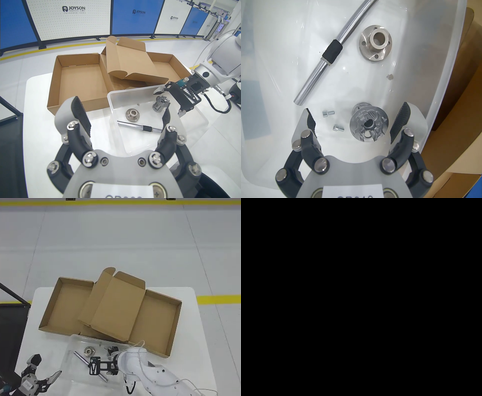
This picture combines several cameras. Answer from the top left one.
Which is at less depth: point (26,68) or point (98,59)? point (98,59)
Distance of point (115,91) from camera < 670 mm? yes
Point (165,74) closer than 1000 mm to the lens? yes
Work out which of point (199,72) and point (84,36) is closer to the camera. point (199,72)
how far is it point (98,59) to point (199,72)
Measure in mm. 479 mm
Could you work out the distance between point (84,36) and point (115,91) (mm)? 2082 mm
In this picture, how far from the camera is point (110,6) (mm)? 1532 mm
